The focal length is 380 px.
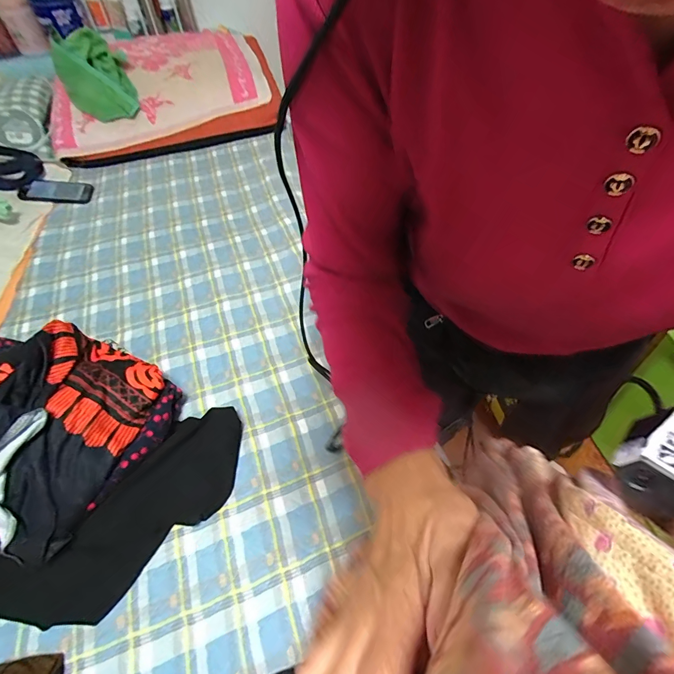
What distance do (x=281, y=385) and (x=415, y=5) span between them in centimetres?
58.5

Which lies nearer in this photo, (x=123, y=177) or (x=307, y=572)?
(x=307, y=572)

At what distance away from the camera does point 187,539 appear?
0.542 metres

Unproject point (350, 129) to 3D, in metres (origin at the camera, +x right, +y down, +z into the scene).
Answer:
(0.008, -0.125, 0.232)

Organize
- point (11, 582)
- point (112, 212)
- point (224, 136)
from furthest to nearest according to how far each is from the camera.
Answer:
point (224, 136), point (112, 212), point (11, 582)

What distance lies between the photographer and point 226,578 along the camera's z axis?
0.510m

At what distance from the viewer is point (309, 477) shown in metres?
0.583

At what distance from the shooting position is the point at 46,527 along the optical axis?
49.0 centimetres

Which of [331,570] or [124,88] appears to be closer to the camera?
[331,570]

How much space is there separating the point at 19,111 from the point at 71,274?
26.97 inches

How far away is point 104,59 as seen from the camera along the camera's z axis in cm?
114.7

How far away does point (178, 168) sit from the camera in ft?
3.782

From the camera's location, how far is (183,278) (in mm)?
879

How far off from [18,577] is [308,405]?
442 millimetres

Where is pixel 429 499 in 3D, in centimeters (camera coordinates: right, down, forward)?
(5.5, 9.6, 22.6)

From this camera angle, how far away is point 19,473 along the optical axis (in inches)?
18.92

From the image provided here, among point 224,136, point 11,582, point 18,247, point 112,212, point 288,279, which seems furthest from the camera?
point 224,136

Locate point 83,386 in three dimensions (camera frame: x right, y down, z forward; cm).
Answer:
(-36.6, 7.1, 55.4)

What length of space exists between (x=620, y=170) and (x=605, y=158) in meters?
0.011

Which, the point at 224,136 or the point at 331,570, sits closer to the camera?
the point at 331,570

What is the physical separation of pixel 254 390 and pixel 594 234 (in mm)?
572

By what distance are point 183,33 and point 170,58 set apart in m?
0.220

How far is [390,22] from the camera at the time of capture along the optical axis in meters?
0.182
